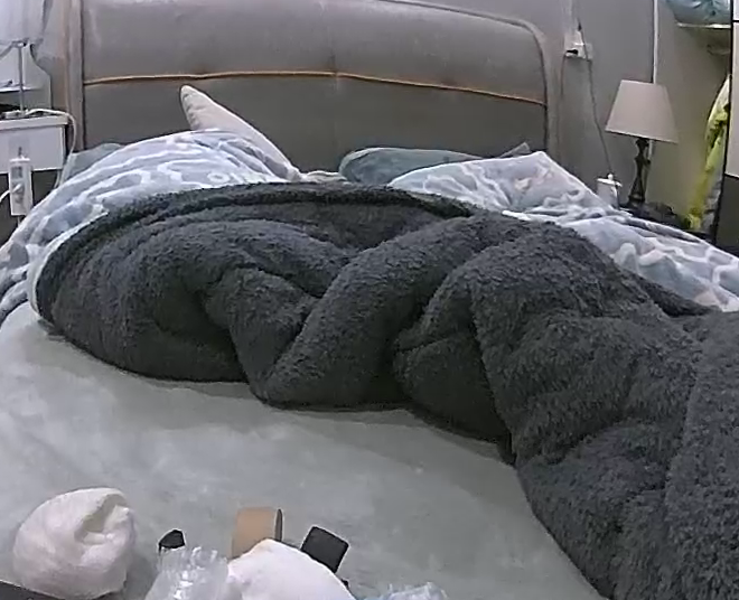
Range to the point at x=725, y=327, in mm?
458 millimetres or so.
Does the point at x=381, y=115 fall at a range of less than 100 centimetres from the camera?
No.
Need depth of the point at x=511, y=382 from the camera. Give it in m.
It's 0.464 metres away.
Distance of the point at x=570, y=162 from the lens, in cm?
The point at x=570, y=162 sits about 238.9 centimetres away.
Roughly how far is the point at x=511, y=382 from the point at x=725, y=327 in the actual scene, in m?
About 0.172 metres, straight-line.
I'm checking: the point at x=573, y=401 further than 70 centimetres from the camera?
No.
